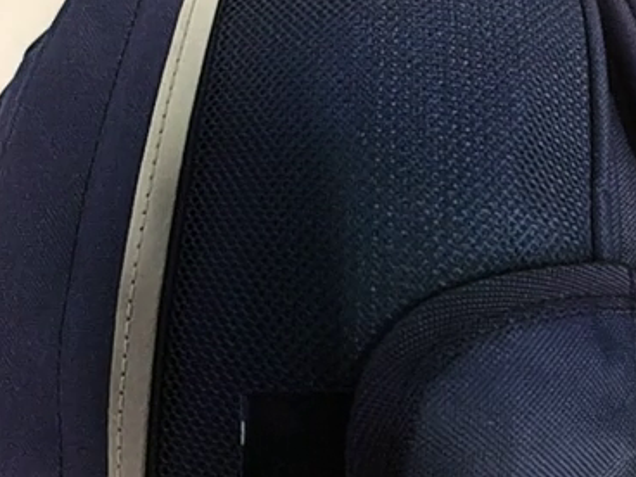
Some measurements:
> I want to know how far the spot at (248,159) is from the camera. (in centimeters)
Its depth is about 13.6 centimeters.
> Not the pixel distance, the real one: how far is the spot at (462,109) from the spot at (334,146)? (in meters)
About 0.032 meters, straight-line.
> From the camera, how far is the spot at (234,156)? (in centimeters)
13.6 centimeters from the camera.
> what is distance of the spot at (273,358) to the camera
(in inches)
4.7 inches from the camera.
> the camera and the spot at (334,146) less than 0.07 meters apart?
Nope
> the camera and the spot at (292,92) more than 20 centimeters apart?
Nope
